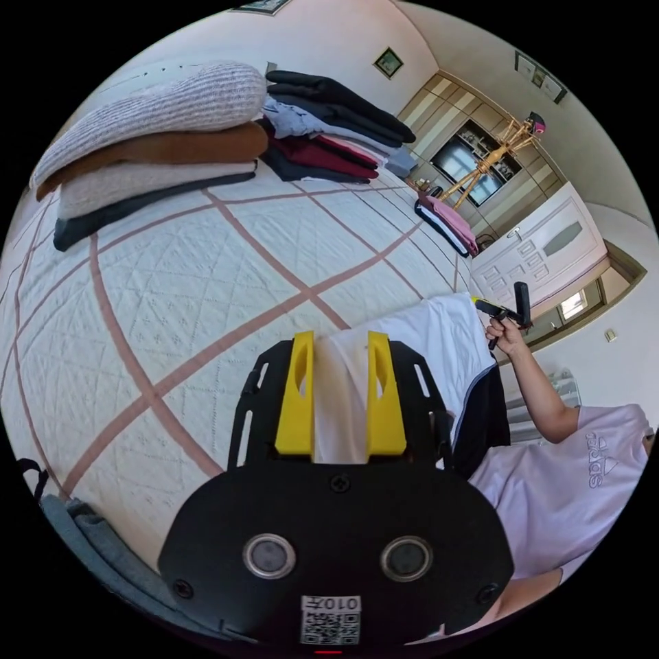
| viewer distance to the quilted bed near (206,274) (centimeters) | 16.8 |
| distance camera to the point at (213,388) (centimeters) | 13.4 |
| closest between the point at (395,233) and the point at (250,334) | point at (250,334) |
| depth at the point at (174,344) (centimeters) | 13.1 |
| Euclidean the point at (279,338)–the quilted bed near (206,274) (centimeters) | 10.3 |
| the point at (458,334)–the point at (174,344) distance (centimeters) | 41.8 |
